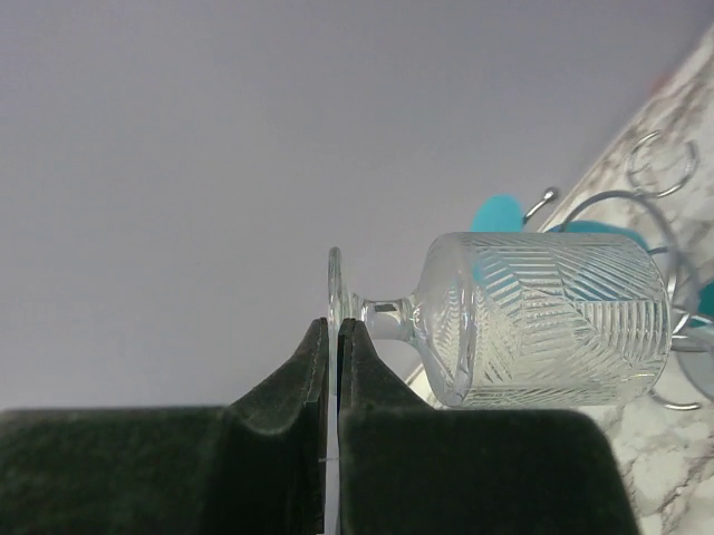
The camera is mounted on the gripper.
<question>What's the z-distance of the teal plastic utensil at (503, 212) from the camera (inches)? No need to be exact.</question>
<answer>Measured from the camera, the teal plastic utensil at (503, 212) is 16 inches away.</answer>
